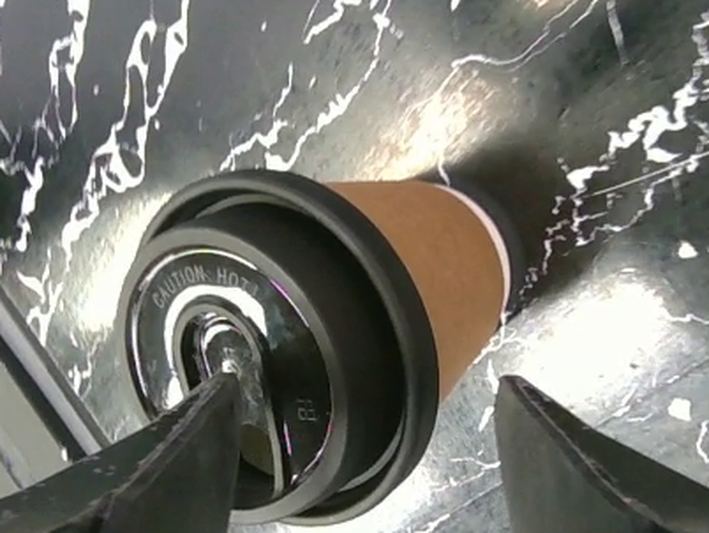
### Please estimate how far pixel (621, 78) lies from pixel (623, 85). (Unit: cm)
~0.2 cm

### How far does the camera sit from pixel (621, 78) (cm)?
~19.3 cm

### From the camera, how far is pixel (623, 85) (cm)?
~19.4 cm

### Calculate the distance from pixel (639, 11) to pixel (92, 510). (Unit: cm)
~18.1 cm

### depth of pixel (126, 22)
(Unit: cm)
~29.3 cm

